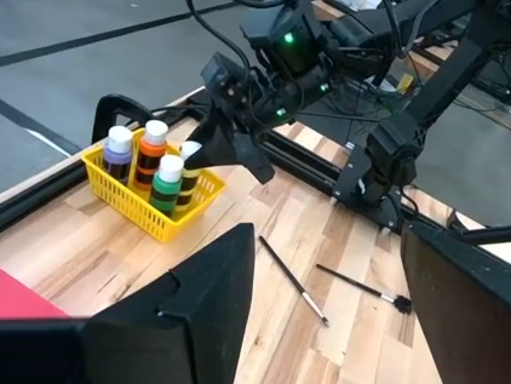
Input: Judging by the photo, is the bottle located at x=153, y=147 left of the gripper fingertips or right of them?
Output: left
Input: If the gripper's fingertips can go 30 cm, is the yellow basket located at x=125, y=199 too far away to reach in a straight line?
Output: yep
